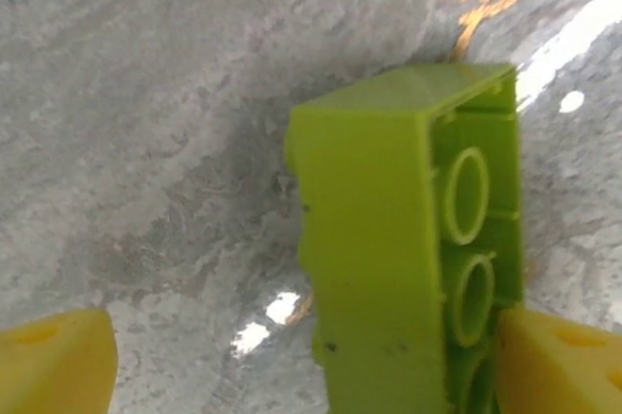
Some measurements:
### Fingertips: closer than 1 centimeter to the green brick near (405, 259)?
No.

